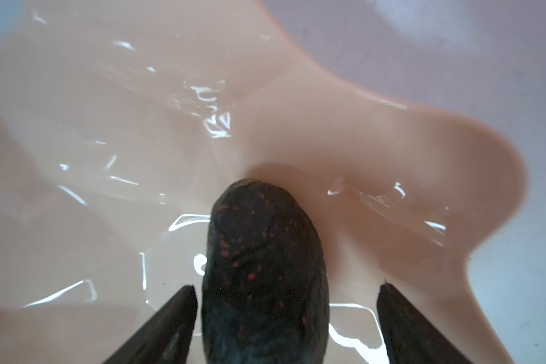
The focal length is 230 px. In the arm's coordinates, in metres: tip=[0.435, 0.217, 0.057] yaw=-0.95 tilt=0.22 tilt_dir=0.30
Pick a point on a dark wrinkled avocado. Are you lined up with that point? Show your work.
Dark wrinkled avocado: pixel (265, 308)
Where the gripper would land: (285, 297)
Error right in the picture ≈ -0.008 m
Error up in the picture ≈ 0.007 m (as if seen from straight overhead; perspective puts the point's pixel below the landing spot)
Picture right, in the arm's axes = (cos(yaw), sin(yaw)) = (cos(-0.95), sin(-0.95)) = (0.582, -0.813)
Picture up, in the arm's axes = (-sin(yaw), cos(yaw)) = (0.813, 0.582)
Move = error right × picture right + error up × picture up = -0.008 × (0.582, -0.813) + 0.007 × (0.813, 0.582) = (0.001, 0.011) m
New position = tip + move = (0.435, 0.217) + (0.001, 0.011) = (0.436, 0.228) m
Distance to move = √(0.001² + 0.011²) = 0.011 m
Lined up (within 0.02 m)? 0.011 < 0.02, so yes
